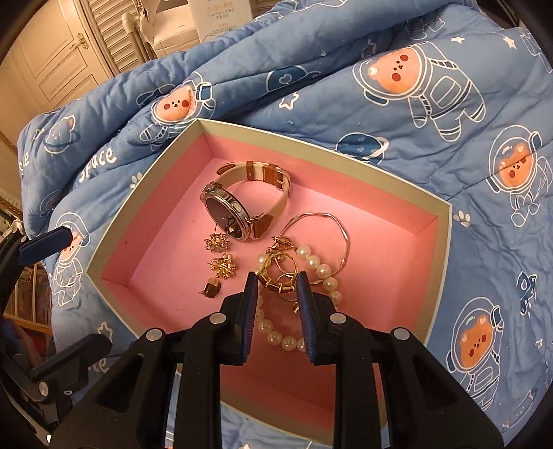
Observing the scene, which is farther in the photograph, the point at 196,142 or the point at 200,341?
the point at 196,142

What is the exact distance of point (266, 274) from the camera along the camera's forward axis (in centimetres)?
13.9

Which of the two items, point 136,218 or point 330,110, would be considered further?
point 330,110

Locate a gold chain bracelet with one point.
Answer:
(277, 277)

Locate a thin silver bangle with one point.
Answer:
(331,225)

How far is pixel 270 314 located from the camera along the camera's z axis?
0.427 ft

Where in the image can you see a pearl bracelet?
(321, 269)

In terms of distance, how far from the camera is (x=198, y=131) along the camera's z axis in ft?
0.520

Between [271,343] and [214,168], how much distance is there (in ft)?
0.503

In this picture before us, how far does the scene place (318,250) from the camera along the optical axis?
5.75 inches

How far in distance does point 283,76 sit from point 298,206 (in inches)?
4.57

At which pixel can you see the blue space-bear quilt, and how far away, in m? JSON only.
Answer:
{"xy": [414, 89], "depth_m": 0.111}

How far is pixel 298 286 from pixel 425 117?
0.162 m

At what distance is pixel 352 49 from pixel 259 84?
0.098 metres

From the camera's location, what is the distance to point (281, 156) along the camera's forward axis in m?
0.149

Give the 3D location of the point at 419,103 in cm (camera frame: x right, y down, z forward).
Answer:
(11.0, -9.2, 11.7)

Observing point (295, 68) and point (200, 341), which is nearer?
point (200, 341)

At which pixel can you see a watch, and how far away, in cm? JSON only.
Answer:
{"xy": [238, 210], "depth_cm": 12.5}

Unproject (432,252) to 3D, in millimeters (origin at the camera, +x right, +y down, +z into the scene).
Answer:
(97, 19, 105)

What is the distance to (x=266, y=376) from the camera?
11.1 centimetres

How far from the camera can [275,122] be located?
0.621 ft

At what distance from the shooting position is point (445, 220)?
101mm

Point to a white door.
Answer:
[52, 61]
